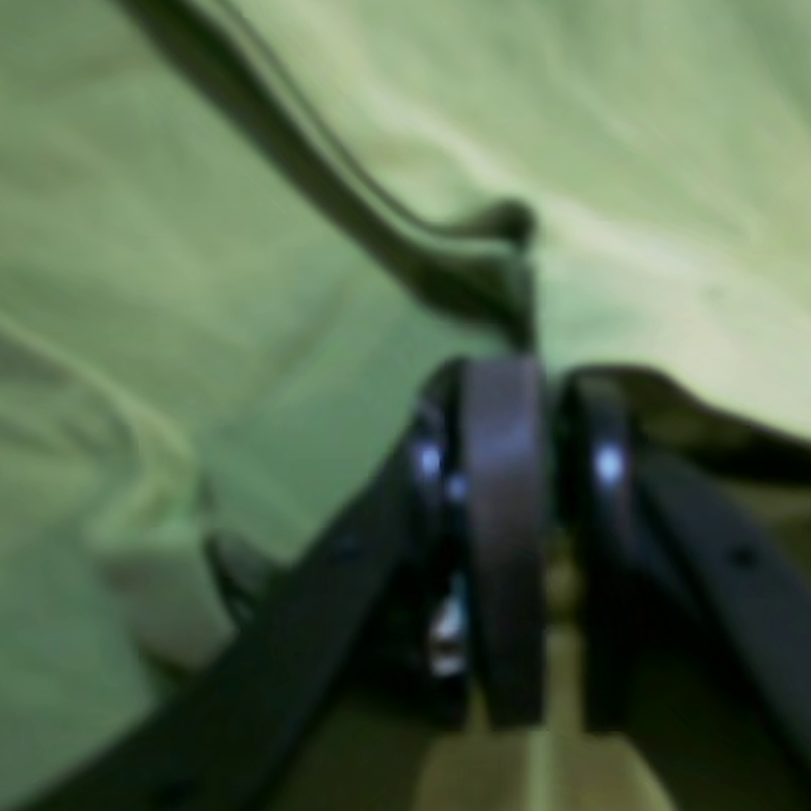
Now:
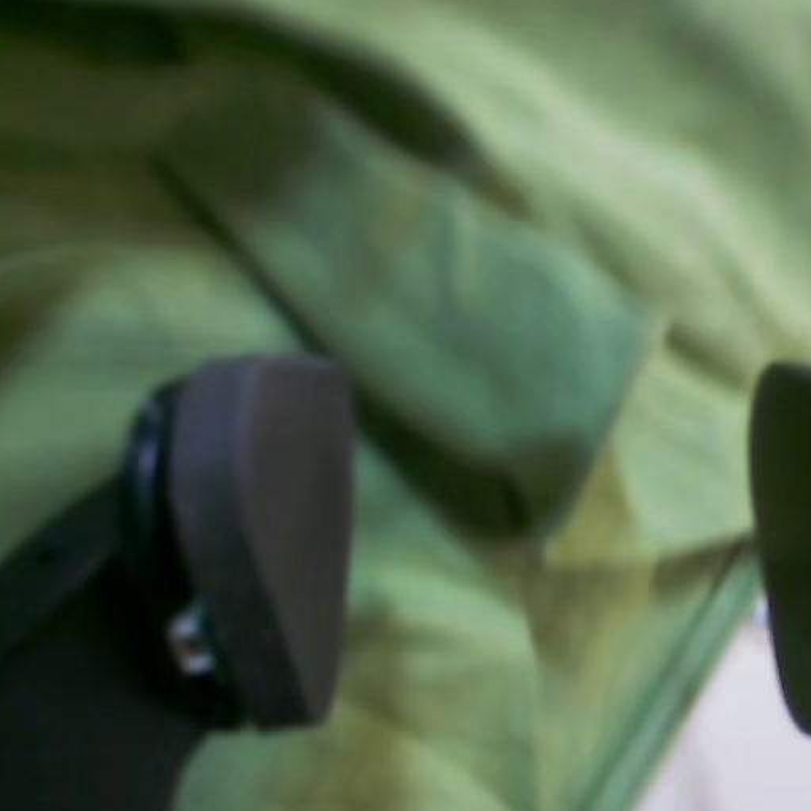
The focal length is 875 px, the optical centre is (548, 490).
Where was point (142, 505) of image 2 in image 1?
moved
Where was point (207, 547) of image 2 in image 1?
moved
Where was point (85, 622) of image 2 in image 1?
on the gripper
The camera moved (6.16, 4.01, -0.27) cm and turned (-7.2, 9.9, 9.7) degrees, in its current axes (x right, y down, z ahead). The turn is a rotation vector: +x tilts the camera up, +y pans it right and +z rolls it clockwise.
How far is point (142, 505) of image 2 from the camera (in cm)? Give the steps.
In image 1: it moved, so can't triangulate
Depth ~ 7.8 cm
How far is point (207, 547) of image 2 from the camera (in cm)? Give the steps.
In image 1: it moved, so can't triangulate
Depth ~ 7.8 cm
